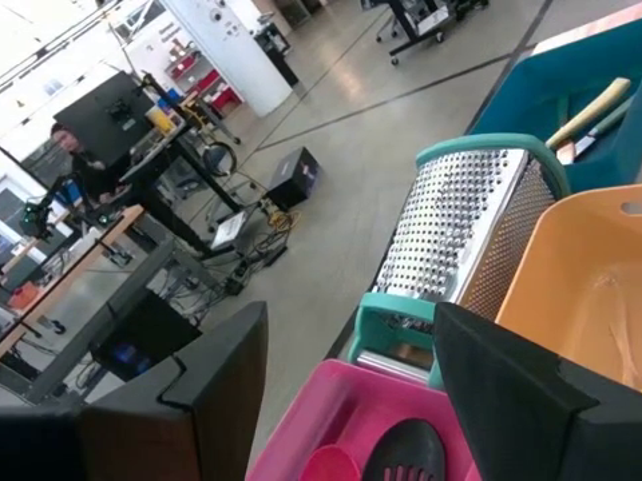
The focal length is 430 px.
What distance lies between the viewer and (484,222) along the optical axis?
0.381 m

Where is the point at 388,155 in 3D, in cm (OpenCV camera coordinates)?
(44.9, -56.7, 291.0)

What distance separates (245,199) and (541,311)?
11.674ft

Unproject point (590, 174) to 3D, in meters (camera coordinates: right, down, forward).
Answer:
(0.251, -0.062, 0.405)

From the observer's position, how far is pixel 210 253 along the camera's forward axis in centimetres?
328.7

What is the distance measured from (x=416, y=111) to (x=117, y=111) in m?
1.993

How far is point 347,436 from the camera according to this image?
1.357 feet

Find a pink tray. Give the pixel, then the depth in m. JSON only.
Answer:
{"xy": [336, 414], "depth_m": 0.415}

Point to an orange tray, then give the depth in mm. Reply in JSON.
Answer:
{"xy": [577, 279], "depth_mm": 368}

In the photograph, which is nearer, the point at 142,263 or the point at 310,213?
the point at 142,263

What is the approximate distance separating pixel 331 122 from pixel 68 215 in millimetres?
2436

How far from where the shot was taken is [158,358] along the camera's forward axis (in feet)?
8.376

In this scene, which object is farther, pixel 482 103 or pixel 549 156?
pixel 482 103

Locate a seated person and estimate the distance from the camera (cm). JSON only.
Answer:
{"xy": [82, 152], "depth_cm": 244.6}

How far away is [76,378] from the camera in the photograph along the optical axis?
277.1 centimetres

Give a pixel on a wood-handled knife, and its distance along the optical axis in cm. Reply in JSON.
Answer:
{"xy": [589, 110], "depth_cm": 51.4}

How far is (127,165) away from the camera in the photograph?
2693 mm

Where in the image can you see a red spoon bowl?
[329,464]

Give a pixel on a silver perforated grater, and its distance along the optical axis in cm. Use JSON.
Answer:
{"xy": [456, 234], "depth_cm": 38.6}

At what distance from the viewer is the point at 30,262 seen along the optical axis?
2.719 m

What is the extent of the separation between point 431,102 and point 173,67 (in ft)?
10.577

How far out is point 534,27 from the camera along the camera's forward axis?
9.449ft
